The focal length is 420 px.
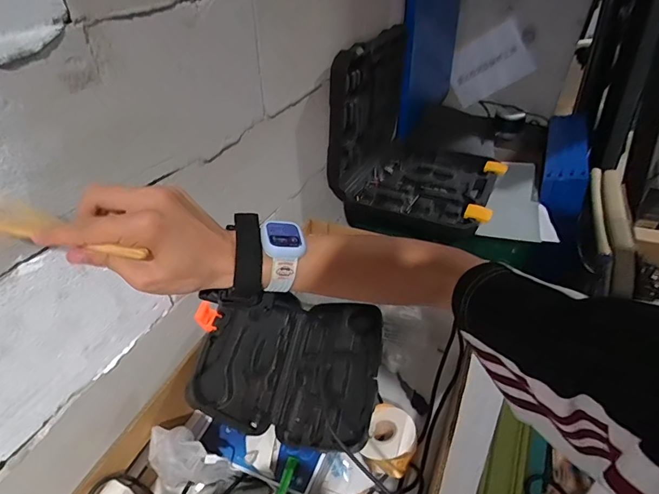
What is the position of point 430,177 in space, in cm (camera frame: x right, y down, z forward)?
(28.9, -20.0, 120.1)

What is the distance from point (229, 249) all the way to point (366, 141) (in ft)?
2.977

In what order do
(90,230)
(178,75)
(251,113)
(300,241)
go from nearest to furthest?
(90,230) < (300,241) < (178,75) < (251,113)

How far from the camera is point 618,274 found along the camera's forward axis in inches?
41.82

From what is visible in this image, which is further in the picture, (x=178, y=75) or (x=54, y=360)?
(x=178, y=75)

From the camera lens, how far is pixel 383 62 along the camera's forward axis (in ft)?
3.538

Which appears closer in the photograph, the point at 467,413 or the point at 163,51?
the point at 163,51

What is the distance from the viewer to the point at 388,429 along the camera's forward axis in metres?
0.660

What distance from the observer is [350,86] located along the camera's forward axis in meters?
0.956

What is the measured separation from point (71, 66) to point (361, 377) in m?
0.550

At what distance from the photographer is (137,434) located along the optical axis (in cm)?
56.7

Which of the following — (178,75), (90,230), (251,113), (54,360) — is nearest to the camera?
(90,230)

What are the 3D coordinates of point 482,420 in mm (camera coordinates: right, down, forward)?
(269, 304, 737)

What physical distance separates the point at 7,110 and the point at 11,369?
26.7 cm

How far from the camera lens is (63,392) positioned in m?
0.517

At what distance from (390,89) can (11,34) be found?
3.266 ft

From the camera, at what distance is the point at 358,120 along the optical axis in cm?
105.6

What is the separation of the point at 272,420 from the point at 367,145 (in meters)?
0.806

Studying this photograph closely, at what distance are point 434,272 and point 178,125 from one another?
1.314ft

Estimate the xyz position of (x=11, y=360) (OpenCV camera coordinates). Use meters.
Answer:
(-0.336, 0.120, 0.444)

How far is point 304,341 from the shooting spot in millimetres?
727

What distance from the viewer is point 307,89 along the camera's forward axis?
884 mm

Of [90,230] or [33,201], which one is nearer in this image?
[90,230]
